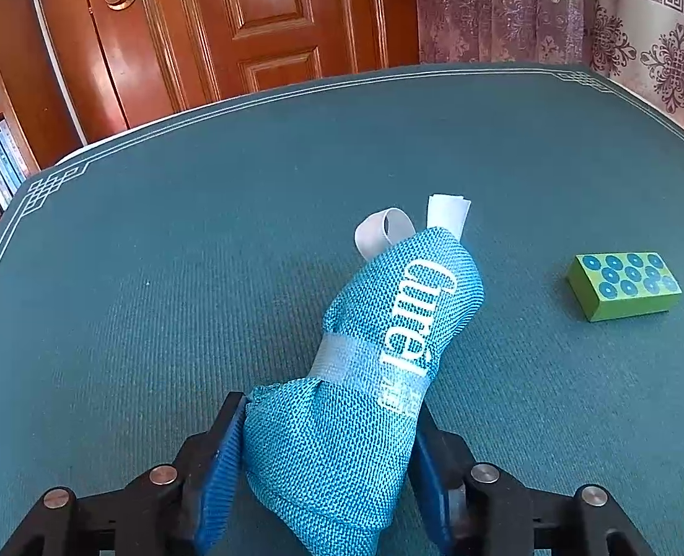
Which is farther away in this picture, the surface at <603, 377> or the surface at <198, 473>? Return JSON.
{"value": "surface at <603, 377>"}
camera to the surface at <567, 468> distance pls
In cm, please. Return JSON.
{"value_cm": 10.6}
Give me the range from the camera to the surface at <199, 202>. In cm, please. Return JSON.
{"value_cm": 23.1}
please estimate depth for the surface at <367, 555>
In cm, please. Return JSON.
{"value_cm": 7.7}
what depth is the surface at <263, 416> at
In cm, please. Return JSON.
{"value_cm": 9.2}
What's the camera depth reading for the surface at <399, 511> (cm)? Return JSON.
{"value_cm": 10.4}
